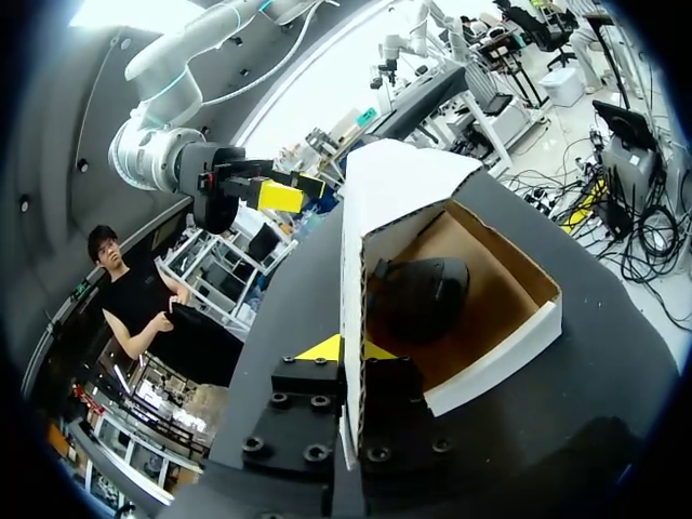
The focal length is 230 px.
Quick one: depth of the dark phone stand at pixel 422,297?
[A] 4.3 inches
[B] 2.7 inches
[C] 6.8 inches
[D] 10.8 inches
[C] 6.8 inches

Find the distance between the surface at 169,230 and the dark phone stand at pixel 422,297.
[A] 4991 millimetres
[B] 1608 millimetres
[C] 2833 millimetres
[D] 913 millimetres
[A] 4991 millimetres

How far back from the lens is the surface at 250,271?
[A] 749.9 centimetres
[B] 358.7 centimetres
[B] 358.7 centimetres

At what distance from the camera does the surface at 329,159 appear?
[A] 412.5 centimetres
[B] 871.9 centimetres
[A] 412.5 centimetres

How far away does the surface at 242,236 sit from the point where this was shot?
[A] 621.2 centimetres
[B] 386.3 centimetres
[B] 386.3 centimetres

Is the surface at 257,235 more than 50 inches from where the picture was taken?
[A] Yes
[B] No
[A] Yes

